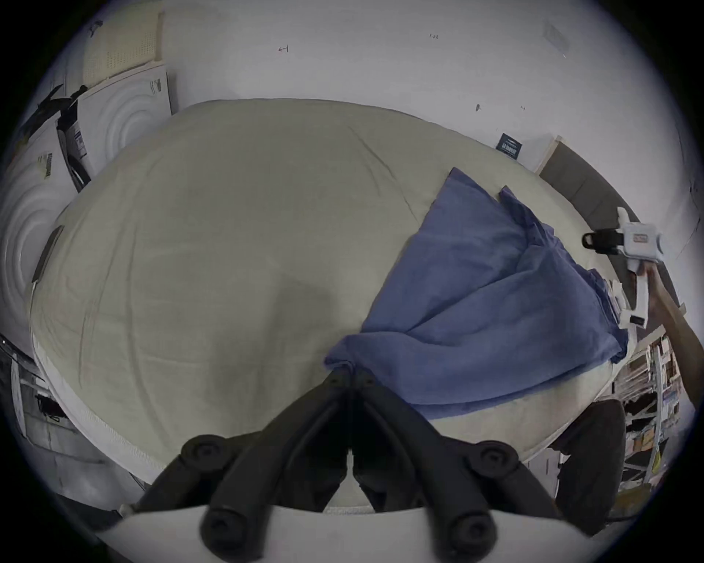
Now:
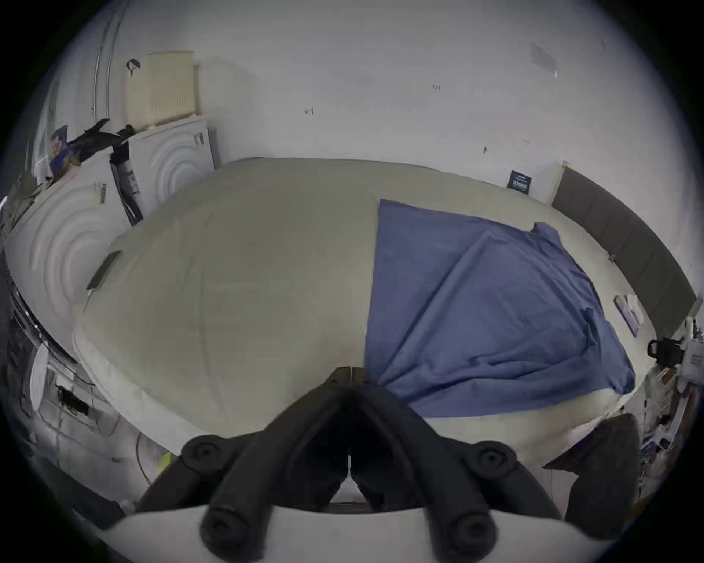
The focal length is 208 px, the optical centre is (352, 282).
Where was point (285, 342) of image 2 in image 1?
[234, 331]
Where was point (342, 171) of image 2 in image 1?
[316, 110]
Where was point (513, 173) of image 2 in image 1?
[504, 136]
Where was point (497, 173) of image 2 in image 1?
[487, 133]
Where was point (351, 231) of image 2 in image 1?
[327, 170]
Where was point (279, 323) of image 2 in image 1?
[226, 300]
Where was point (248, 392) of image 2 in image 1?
[193, 410]
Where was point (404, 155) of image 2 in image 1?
[387, 100]
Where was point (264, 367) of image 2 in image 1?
[209, 372]
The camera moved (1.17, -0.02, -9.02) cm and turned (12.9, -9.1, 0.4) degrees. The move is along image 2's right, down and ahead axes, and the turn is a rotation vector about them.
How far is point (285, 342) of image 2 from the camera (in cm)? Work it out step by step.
Match in image 1: (234, 331)
Lens distortion: too large to triangulate
Depth by eye ≈ 23.4 cm
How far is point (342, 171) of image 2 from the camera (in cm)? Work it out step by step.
Match in image 1: (316, 110)
Lens distortion: too large to triangulate
Depth by eye ≈ 75.2 cm
